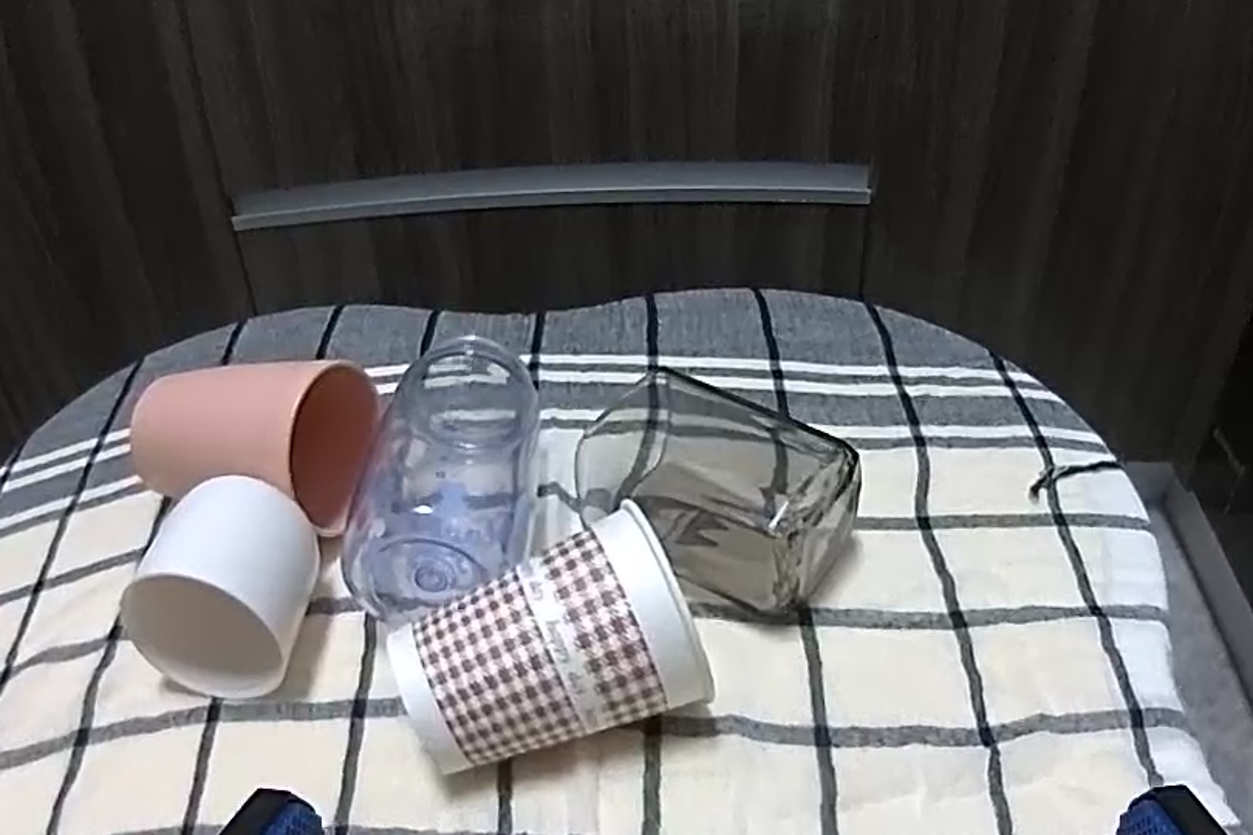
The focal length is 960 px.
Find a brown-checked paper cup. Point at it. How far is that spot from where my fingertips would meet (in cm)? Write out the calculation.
Where the fingertips would meet: pixel (728, 787), depth ≈ 12.9 cm
Brown-checked paper cup: pixel (571, 645), depth ≈ 29.2 cm
Forward = object depth - fingertip depth = 29.2 - 12.9 = 16.3 cm
Right of the fingertips ≈ -4.7 cm
Down from the fingertips ≈ 0.1 cm
Straight-line distance = √(forward² + right² + down²) = √(16.3² + (-4.7)² + 0.1²) = 17.0 cm
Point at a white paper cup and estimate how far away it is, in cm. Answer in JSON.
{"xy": [220, 588], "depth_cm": 29.5}
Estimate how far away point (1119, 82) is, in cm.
72.9
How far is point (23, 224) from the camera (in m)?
0.76
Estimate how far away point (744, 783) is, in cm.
31.8
